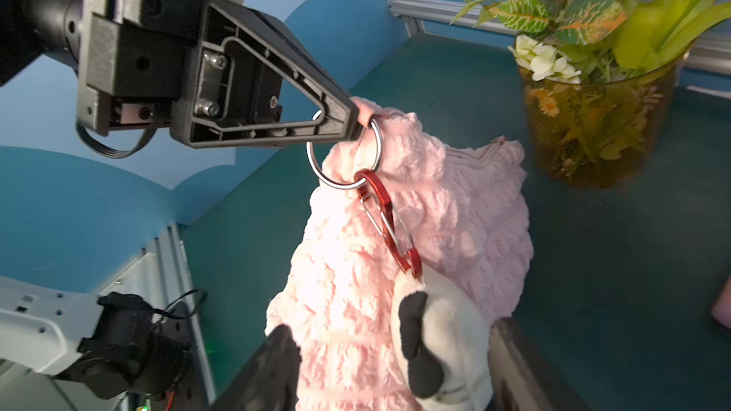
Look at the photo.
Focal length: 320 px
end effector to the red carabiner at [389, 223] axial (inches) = 2.4
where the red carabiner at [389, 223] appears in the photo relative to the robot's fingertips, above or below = above
